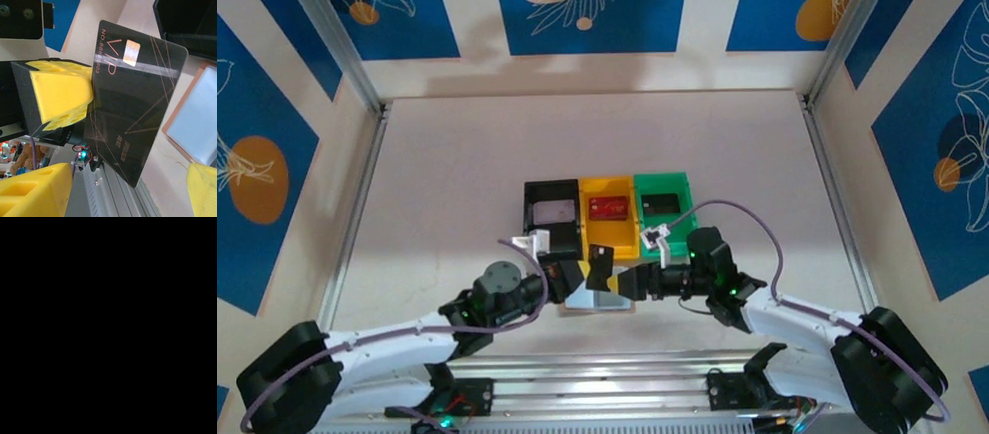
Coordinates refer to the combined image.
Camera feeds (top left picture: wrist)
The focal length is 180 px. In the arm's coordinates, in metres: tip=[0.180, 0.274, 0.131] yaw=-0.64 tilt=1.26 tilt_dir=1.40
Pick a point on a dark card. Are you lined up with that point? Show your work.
Dark card: at (132, 104)
Where the gripper would land if lowered straight down: (136, 173)
Gap right in the image ≈ 0.018 m (measured in the arm's xy plane; from this camera angle, the point appears left of the landing spot)
Gap up in the image ≈ 0.030 m
Image right, in the arm's axes = (cos(yaw), sin(yaw)) = (cos(-0.64), sin(-0.64)) = (0.802, -0.597)
Image up, in the arm's axes = (-sin(yaw), cos(yaw)) = (0.597, 0.802)
Move = gap right · image right + gap up · image up = 0.018 · (0.802, -0.597) + 0.030 · (0.597, 0.802) = (0.032, 0.013) m
Goal = tip + move = (0.180, 0.274) + (0.032, 0.013) = (0.212, 0.287) m
Distance to move = √(0.032² + 0.013²) = 0.035 m
Lined up (within 0.02 m)? 0.035 ≥ 0.02, so no
